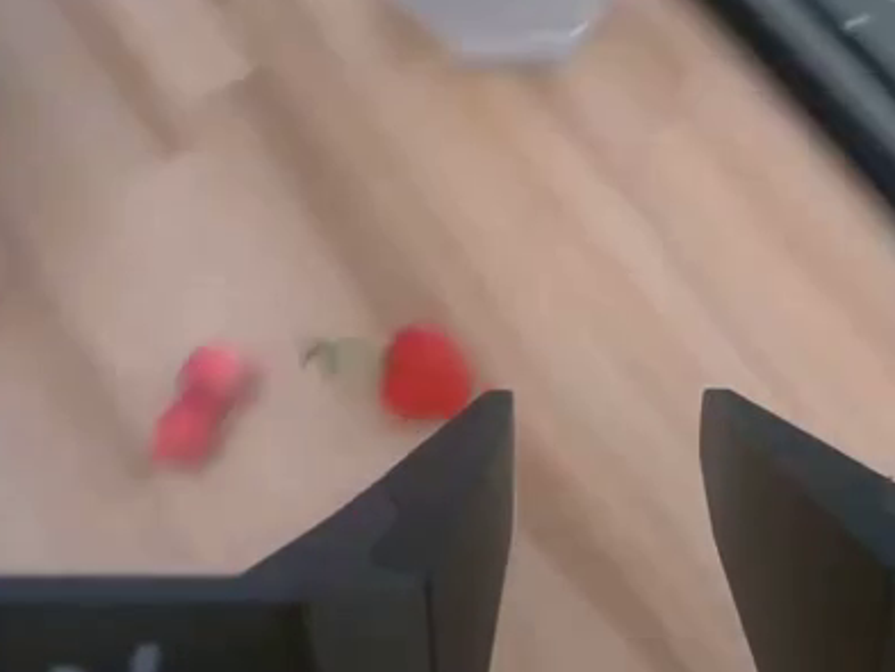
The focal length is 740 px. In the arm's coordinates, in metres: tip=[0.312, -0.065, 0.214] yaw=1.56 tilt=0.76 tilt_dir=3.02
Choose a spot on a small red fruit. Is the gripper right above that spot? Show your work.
Small red fruit: at (424, 363)
Going straight down, the gripper lands at: (511, 535)
Error right in the picture ~ -0.041 m
Error up in the picture ~ 0.068 m
Picture right, in the arm's axes = (cos(yaw), sin(yaw)) = (cos(1.56), sin(1.56)) = (0.011, 1.000)
Picture up, in the arm's axes = (-sin(yaw), cos(yaw)) = (-1.000, 0.011)
Move = error right * picture right + error up * picture up = -0.041 * (0.011, 1.000) + 0.068 * (-1.000, 0.011) = (-0.068, -0.040) m
New position = tip + move = (0.312, -0.065) + (-0.068, -0.040) = (0.244, -0.105) m
Length of the move = sqrt((-0.068)**2 + (-0.040)**2) = 0.079 m
Lined up (within 0.02 m)? 0.079 >= 0.02, so no
